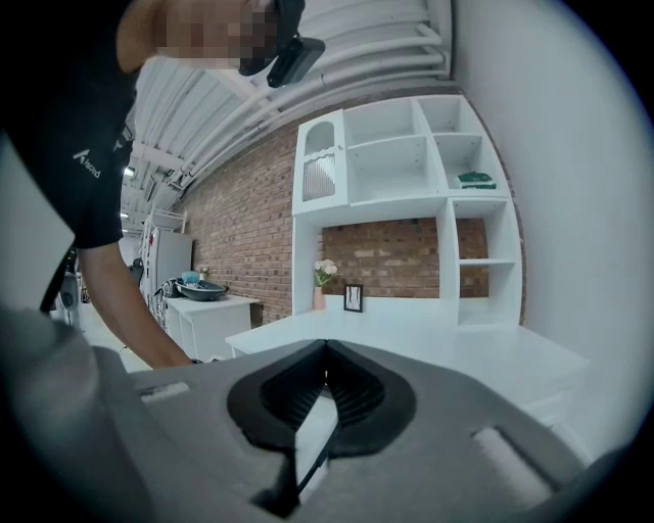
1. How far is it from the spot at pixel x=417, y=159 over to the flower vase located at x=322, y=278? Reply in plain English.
They're about 89.0 cm apart.
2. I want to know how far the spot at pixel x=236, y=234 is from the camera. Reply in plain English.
Depth: 151.4 cm.
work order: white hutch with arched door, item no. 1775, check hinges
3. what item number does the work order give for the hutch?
the work order lists the hutch as item no. 1775.
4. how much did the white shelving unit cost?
can't tell from the photo
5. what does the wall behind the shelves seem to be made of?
brick
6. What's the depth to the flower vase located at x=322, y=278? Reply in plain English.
Close to 91.0 cm.
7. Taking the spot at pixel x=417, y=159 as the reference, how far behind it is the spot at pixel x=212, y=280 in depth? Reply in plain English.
95.0 cm, approximately.
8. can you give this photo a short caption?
gripper facing a white desk and hutch
